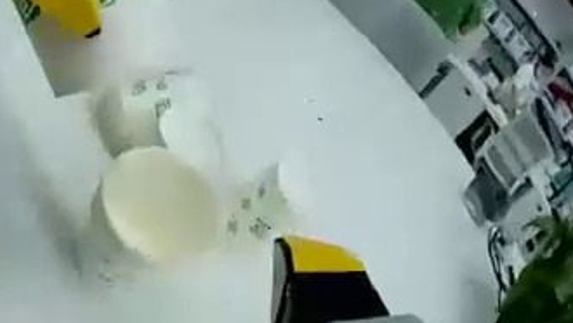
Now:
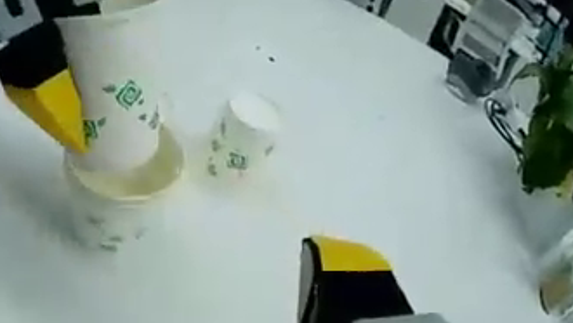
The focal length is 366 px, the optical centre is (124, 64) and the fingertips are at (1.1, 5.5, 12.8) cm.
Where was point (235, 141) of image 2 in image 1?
[266, 208]
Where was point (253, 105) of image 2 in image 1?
[293, 174]
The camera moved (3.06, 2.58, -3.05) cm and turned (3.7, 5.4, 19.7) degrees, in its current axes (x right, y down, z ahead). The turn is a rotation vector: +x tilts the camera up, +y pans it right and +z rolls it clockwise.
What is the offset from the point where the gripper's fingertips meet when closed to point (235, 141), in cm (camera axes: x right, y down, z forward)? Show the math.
In image 1: (266, 208)
Lens distortion: too large to triangulate
Depth ≈ 28.7 cm
Right of the camera ≈ 9.1 cm
Down from the camera ≈ 6.4 cm
From the fingertips = (right, down, depth) - fingertips = (9.1, 6.4, 28.7) - (1.1, 5.5, 12.8) = (8.0, 0.9, 15.9) cm
If I closed now, would that point be between the fingertips? no
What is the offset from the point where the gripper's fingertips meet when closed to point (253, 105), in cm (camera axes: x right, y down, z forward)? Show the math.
In image 1: (293, 174)
Lens distortion: too large to triangulate
Depth ≈ 30.0 cm
Right of the camera ≈ 11.1 cm
Down from the camera ≈ 3.6 cm
From the fingertips = (right, down, depth) - fingertips = (11.1, 3.6, 30.0) - (1.1, 5.5, 12.8) = (10.0, -1.9, 17.2) cm
If I closed now, would that point be between the fingertips? no
